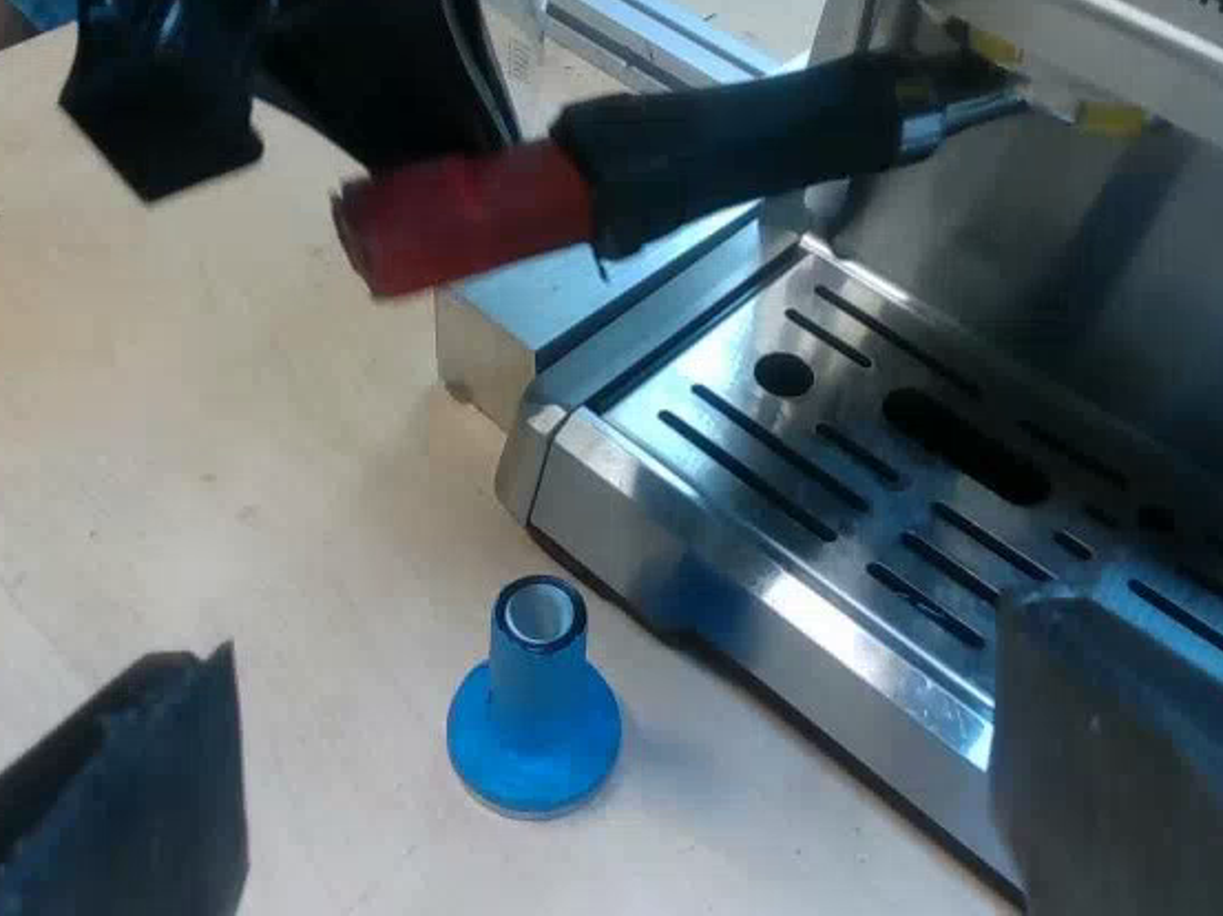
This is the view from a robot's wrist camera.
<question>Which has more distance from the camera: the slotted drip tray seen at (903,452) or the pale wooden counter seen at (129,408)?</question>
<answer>the pale wooden counter</answer>
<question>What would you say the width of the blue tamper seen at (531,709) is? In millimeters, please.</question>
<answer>48 mm</answer>
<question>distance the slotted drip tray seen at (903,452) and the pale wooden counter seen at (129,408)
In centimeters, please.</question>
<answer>26.8 cm</answer>
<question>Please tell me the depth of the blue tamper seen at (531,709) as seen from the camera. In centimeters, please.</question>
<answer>36.1 cm</answer>
